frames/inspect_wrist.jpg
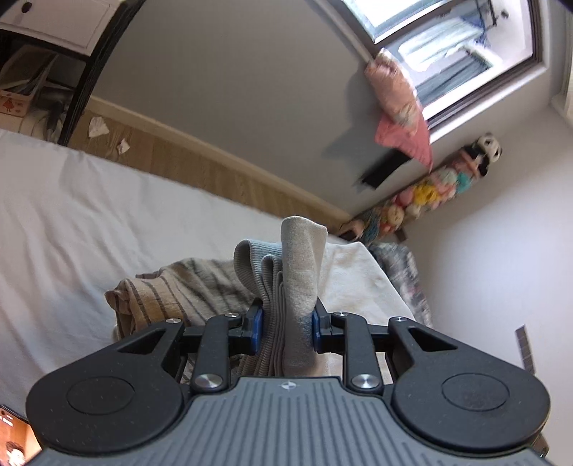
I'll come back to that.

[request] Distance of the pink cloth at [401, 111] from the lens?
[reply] 108.2 centimetres
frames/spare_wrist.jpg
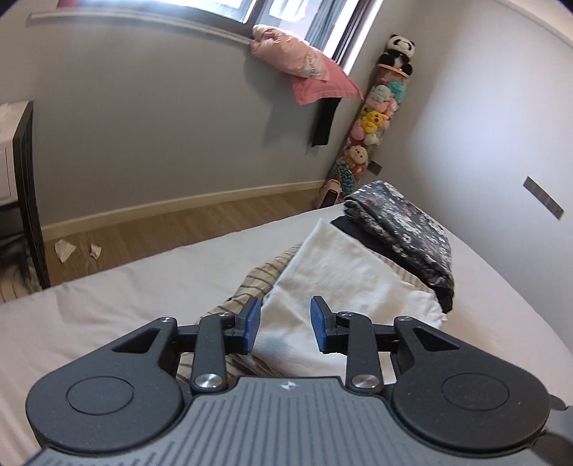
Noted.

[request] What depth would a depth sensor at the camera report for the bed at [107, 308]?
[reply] 31.3 centimetres
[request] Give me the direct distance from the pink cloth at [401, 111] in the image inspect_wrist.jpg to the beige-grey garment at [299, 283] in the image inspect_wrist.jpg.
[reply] 126.3 centimetres
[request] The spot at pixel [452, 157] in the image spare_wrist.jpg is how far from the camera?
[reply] 168.0 centimetres
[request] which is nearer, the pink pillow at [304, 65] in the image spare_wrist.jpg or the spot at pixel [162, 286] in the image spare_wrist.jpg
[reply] the spot at pixel [162, 286] in the image spare_wrist.jpg
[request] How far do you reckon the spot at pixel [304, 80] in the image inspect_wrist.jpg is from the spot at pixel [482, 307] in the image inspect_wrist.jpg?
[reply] 190.8 centimetres
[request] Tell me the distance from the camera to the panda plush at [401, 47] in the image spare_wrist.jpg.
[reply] 148.4 centimetres
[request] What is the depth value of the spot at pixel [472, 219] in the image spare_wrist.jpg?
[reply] 168.3 centimetres
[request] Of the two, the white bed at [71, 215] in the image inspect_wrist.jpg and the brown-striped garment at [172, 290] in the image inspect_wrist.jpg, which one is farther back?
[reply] the white bed
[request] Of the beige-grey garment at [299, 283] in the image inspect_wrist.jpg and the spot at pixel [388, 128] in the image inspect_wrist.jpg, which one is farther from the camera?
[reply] the spot at pixel [388, 128] in the image inspect_wrist.jpg
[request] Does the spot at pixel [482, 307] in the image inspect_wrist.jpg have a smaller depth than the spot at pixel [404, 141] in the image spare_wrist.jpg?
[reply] yes
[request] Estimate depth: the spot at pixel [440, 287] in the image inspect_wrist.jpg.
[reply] 181.7 centimetres
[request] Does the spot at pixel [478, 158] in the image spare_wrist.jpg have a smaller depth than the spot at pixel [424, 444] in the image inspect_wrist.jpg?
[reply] no
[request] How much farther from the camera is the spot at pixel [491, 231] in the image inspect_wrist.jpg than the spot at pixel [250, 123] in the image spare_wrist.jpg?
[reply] 32.6 centimetres
